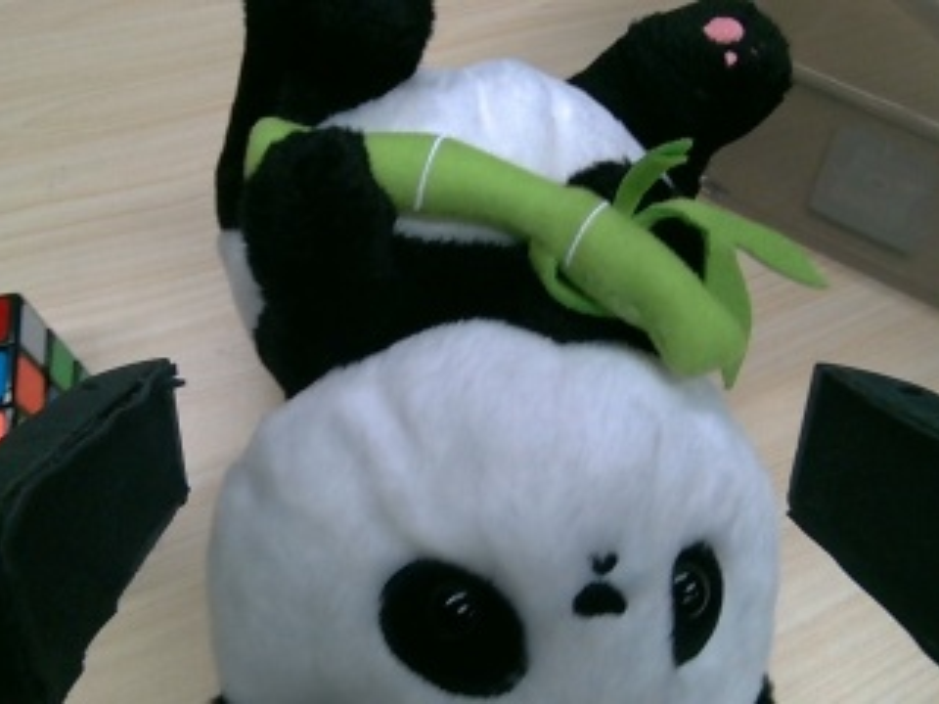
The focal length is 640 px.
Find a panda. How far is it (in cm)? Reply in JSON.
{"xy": [494, 529], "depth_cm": 11.1}
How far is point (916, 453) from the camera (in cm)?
6.8
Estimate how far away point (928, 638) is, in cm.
6.7
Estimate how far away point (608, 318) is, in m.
0.14
